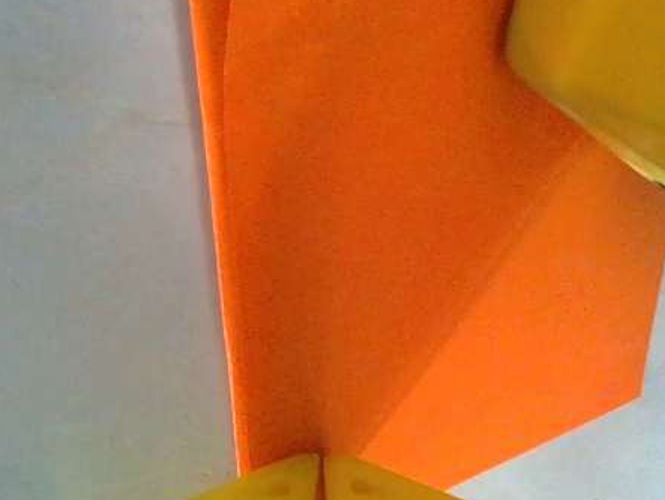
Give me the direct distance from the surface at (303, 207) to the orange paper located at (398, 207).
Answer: 1.5 cm.
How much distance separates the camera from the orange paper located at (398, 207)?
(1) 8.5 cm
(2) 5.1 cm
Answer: 1
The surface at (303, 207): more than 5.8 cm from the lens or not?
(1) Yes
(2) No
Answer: 1
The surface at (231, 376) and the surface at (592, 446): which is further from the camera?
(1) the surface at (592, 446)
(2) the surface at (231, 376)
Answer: 1
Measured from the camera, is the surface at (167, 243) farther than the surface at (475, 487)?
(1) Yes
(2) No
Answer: 2
